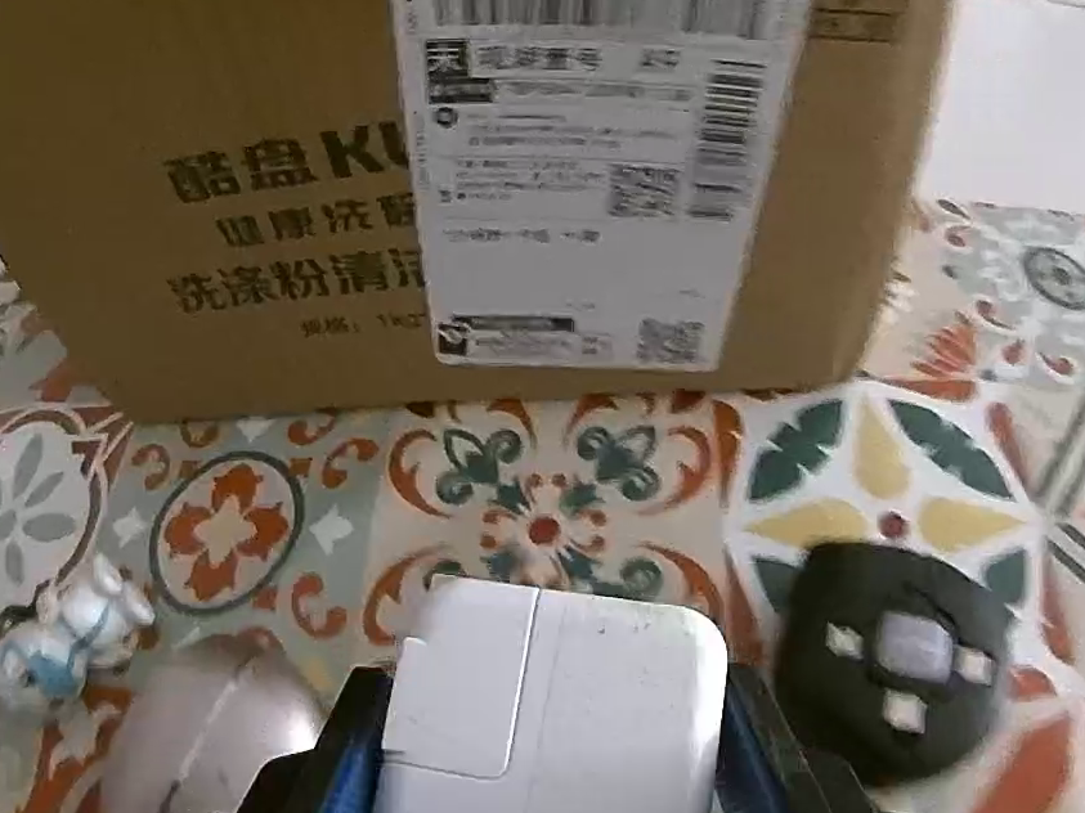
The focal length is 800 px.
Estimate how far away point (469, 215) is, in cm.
16.5
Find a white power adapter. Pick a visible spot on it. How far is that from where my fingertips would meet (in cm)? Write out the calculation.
Where the fingertips would meet: at (558, 700), depth ≈ 12.9 cm
White power adapter: at (555, 755), depth ≈ 9.5 cm
Ahead = object depth - fingertip depth = 9.5 - 12.9 = -3.4 cm
Right of the fingertips ≈ -0.1 cm
Down from the fingertips ≈ -0.2 cm
Total distance = √(ahead² + right² + down²) = √((-3.4)² + (-0.1)² + (-0.2)²) = 3.4 cm
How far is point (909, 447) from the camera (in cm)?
20.8
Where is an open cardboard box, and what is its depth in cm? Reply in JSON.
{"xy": [439, 138], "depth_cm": 14.7}
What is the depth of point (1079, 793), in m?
0.15
